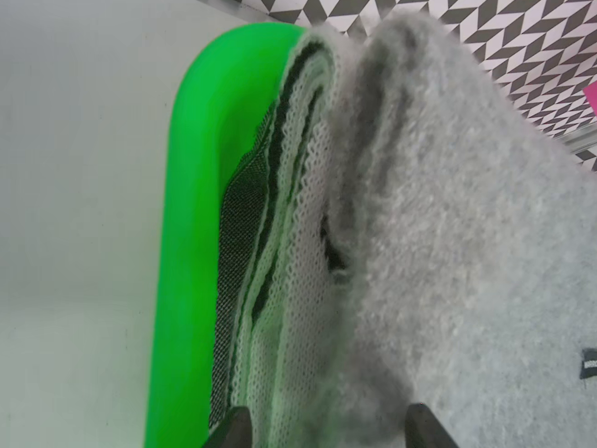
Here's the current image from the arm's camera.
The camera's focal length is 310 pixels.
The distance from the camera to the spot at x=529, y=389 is 17 cm.
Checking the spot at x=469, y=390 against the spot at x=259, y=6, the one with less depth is the spot at x=469, y=390.
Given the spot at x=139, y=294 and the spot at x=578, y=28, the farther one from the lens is the spot at x=578, y=28.
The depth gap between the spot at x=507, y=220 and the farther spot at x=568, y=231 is 3 cm.
